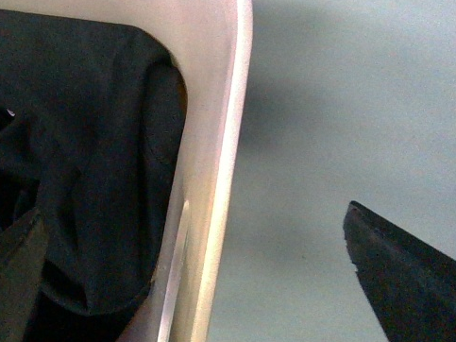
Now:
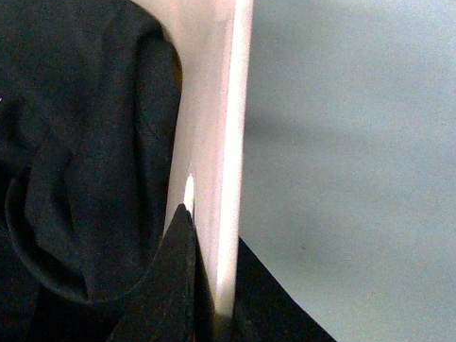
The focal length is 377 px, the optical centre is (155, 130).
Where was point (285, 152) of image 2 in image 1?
[288, 160]
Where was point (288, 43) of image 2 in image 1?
[296, 46]
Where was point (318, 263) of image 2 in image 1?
[317, 274]
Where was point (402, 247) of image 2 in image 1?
hidden
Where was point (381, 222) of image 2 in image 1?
hidden
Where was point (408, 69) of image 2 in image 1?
[418, 77]
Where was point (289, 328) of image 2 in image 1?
on the gripper
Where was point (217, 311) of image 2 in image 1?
on the gripper
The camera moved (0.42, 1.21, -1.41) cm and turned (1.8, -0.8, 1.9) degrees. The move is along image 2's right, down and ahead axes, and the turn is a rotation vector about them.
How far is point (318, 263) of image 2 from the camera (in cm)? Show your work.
In image 1: (317, 274)
Lens distortion: small
Without the rotation = (317, 274) rotated by (-1.8, 0.8, -1.9) degrees = (330, 283)
Parallax in y = 283 - 263 = 20 px
Pixels from centre = 283 - 130 = 153 px
Depth = (focal length * move down - pixels from centre * move ahead) / parallax = (377 * 1.21 - 153 * (-1.41)) / 20 = (456.17 - (-215.73)) / 20 = 671.9 / 20 = 33.6 cm
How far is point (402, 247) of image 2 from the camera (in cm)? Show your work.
In image 1: hidden, so can't triangulate
Depth by eye ~ 32.7 cm
